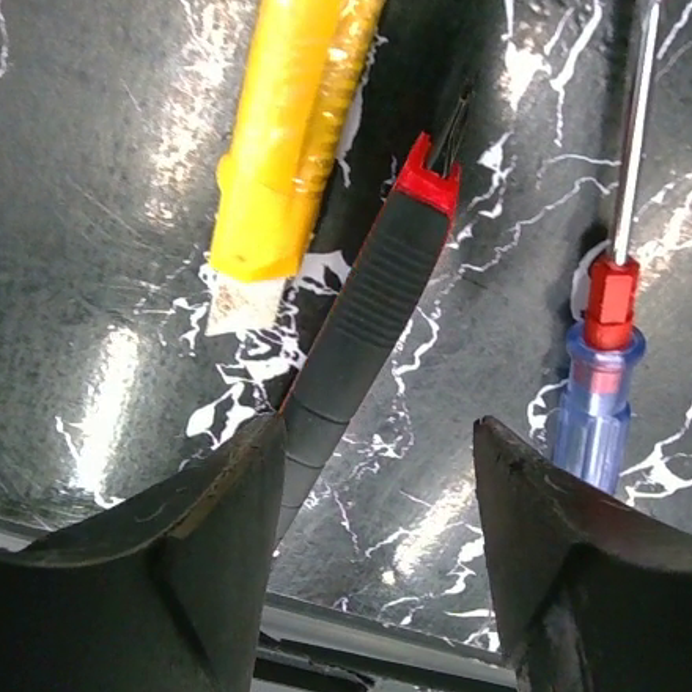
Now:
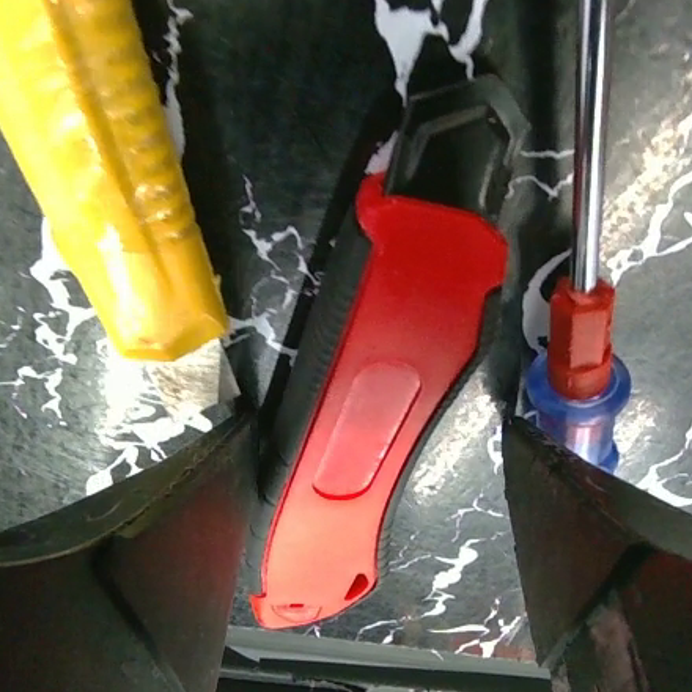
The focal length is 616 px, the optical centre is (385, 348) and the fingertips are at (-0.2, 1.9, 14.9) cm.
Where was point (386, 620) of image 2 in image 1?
[408, 596]
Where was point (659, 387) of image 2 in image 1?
[668, 365]
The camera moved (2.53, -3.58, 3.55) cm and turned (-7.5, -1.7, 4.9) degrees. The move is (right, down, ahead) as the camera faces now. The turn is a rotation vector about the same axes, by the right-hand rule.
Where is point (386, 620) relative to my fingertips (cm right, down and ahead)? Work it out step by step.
In image 1: (408, 596)
Lens distortion: small
Without the rotation = (408, 596) rotated by (7.5, 1.7, -4.9) degrees = (442, 504)
Disparity in y = 504 − 620 = -116 px
Pixels from centre = 504 − 348 = 156 px
Depth = (focal length × move down − pixels from centre × move ahead) ÷ disparity = (616 × (-3.58) − 156 × 3.55) ÷ (-116) = (-2205.28 − 553.8) ÷ (-116) = -2759.08 ÷ (-116) = 23.8 cm
Right of the camera = (x − centre x) × depth ÷ focal length = (386 − 385) × 23.8 ÷ 616 = 0.0 cm
Down from the camera = (y − centre y) × depth ÷ focal length = (620 − 348) × 23.8 ÷ 616 = 10.5 cm
From the fingertips = (right, down, depth) − fingertips = (0.0, 10.5, 23.8) − (-0.2, 1.9, 14.9) = (0.2, 8.6, 8.9) cm
Would the fingertips close on that exact spot? no
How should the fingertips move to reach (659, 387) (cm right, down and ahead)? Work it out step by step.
In image 1: (668, 365)
Lens distortion: small
Without the rotation = (668, 365) rotated by (7.5, 1.7, -4.9) degrees = (690, 258)
Disparity in y = 258 − 387 = -129 px
Pixels from centre = 258 − 348 = -90 px
Depth = (focal length × move down − pixels from centre × move ahead) ÷ disparity = (616 × (-3.58) − (-90) × 3.55) ÷ (-129) = (-2205.28 − (-319.5)) ÷ (-129) = -1885.78 ÷ (-129) = 14.6 cm
Right of the camera = (x − centre x) × depth ÷ focal length = (659 − 385) × 14.6 ÷ 616 = 6.5 cm
Down from the camera = (y − centre y) × depth ÷ focal length = (387 − 348) × 14.6 ÷ 616 = 0.9 cm
From the fingertips = (right, down, depth) − fingertips = (6.5, 0.9, 14.6) − (-0.2, 1.9, 14.9) = (6.7, -1.0, -0.3) cm
Would the fingertips close on that exact spot? no
